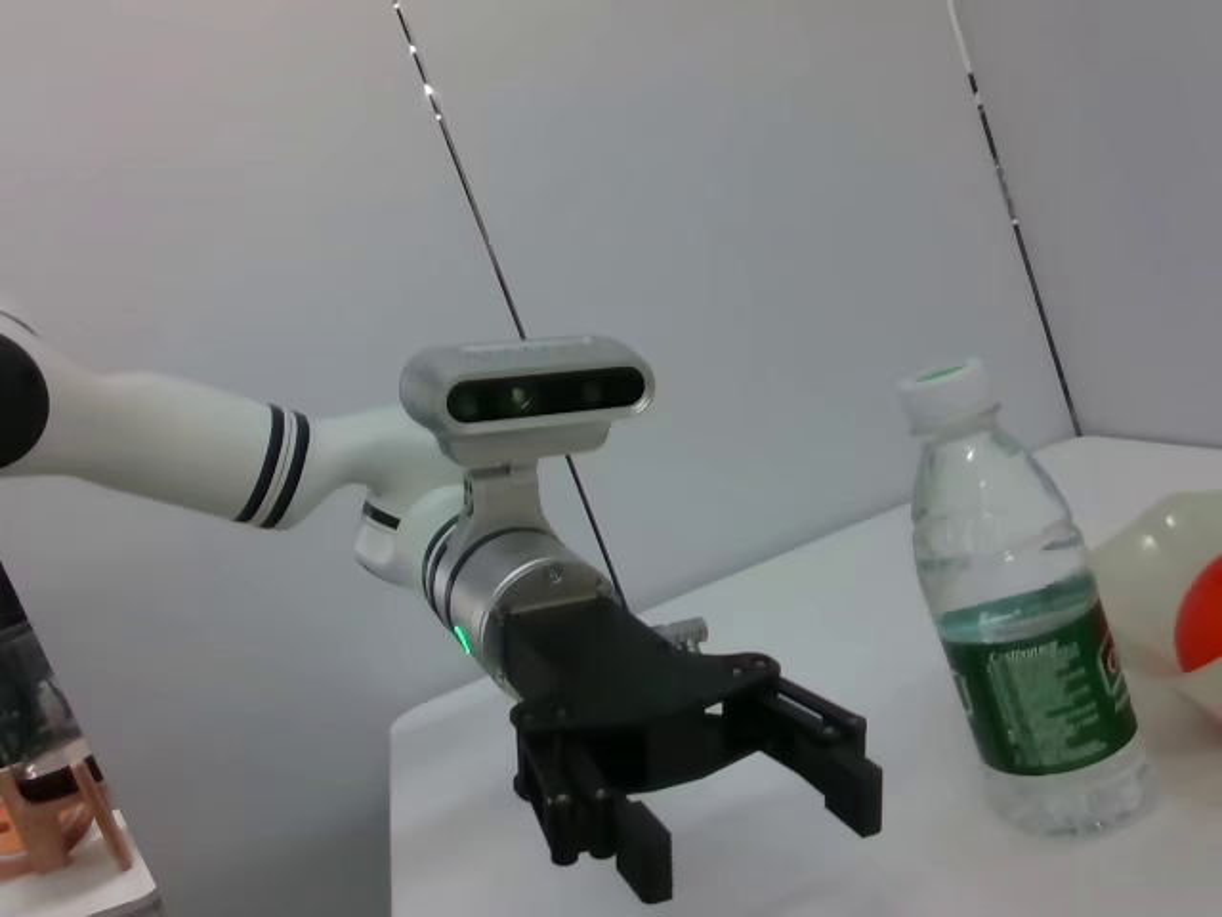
Test: the bottle width greater than 1.4 inches?
yes
Please, the length of the bottle, in inches?
7.1 inches
